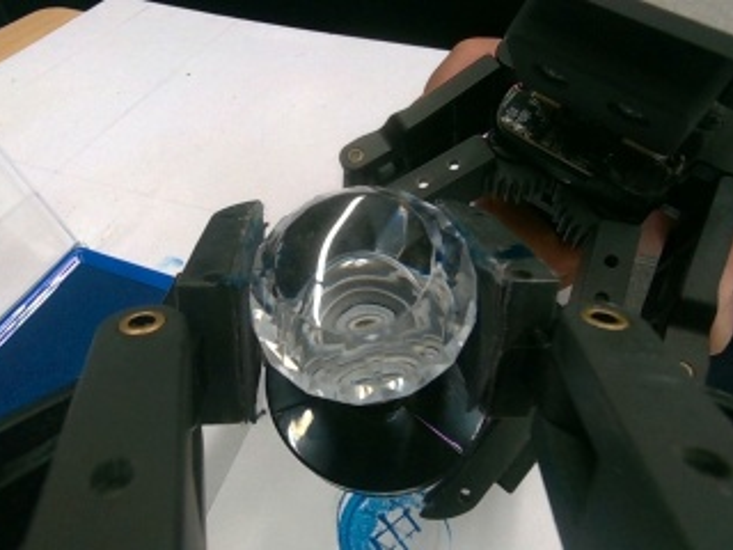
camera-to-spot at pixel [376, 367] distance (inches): 3.2
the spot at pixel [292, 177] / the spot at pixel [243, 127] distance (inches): 2.9
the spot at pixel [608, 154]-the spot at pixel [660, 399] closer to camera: spot at pixel [660, 399]
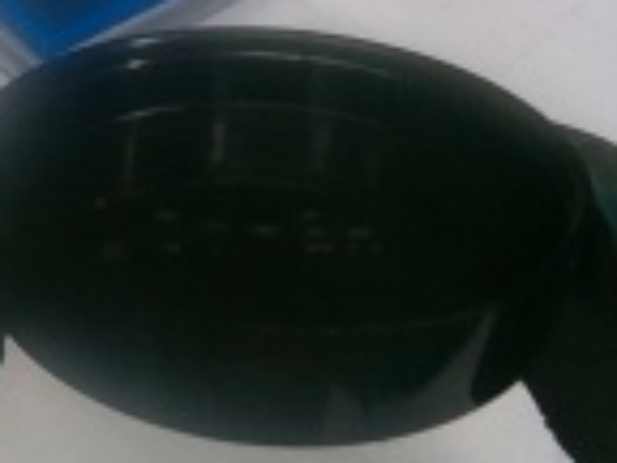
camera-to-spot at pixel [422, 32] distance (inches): 10.8
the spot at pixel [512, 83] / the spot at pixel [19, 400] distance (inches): 6.5
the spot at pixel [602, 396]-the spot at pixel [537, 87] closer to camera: spot at pixel [602, 396]
